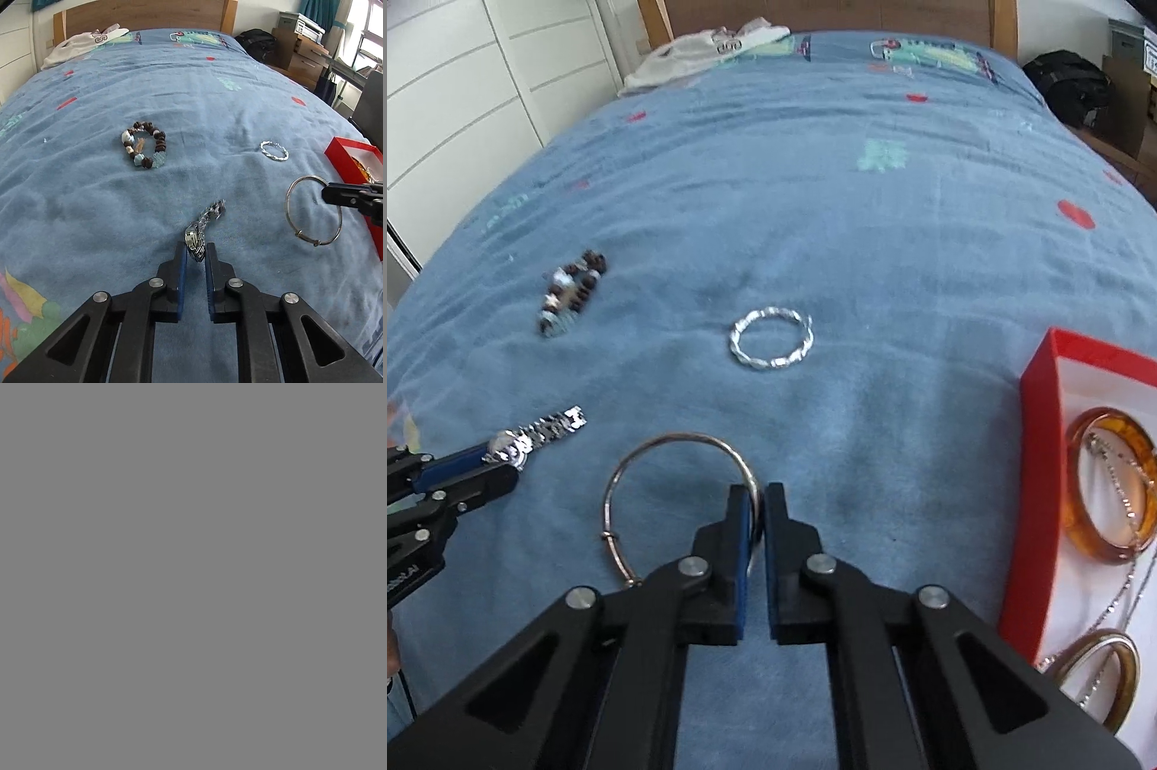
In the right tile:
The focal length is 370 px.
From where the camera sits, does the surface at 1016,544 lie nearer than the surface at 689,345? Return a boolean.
True
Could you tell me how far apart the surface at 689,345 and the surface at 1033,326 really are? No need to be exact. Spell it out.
Nineteen centimetres
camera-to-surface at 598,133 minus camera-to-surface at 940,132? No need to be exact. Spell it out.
Twenty-one centimetres
